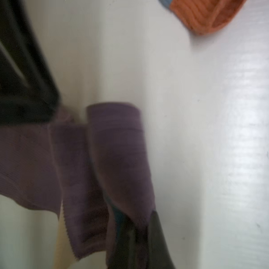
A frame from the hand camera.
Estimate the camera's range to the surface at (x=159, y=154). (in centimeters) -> approx. 11.2 centimeters
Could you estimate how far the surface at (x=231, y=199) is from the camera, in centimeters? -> approx. 9.8 centimeters
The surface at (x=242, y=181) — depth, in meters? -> approx. 0.095 meters
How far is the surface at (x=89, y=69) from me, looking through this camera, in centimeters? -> approx. 12.6 centimeters
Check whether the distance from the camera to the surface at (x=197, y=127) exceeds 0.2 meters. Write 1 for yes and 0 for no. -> 0
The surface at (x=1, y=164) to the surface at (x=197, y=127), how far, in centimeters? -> approx. 19.1 centimeters
